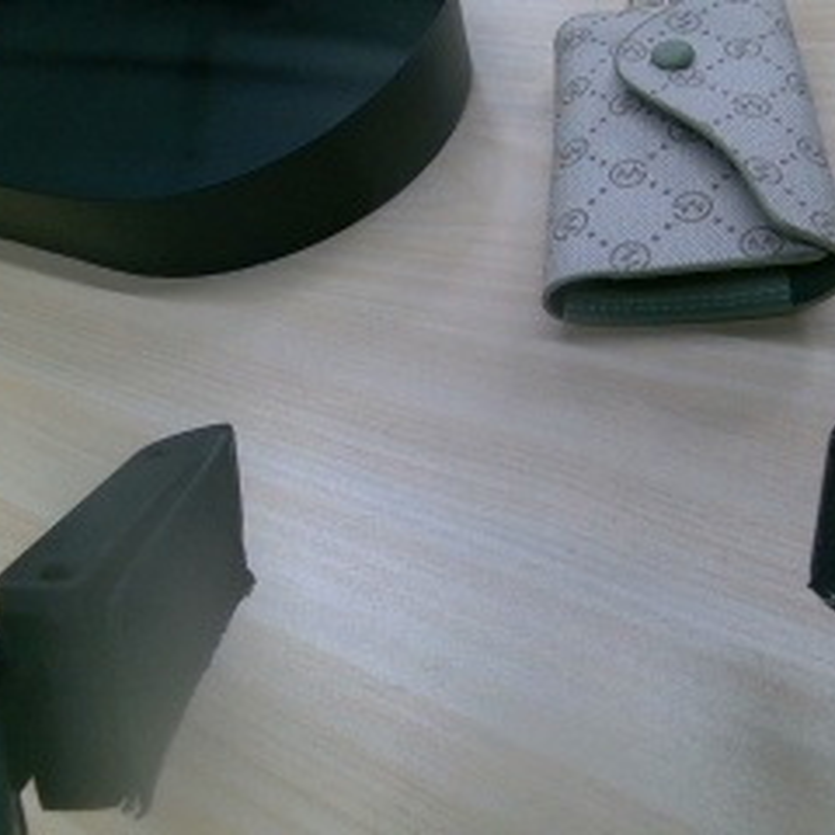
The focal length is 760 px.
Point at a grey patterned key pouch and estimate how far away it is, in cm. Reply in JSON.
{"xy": [694, 213], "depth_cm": 16.5}
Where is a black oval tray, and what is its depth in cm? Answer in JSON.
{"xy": [161, 137], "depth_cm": 25.7}
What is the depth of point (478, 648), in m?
0.144
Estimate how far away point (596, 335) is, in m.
0.178
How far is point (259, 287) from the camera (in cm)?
21.0
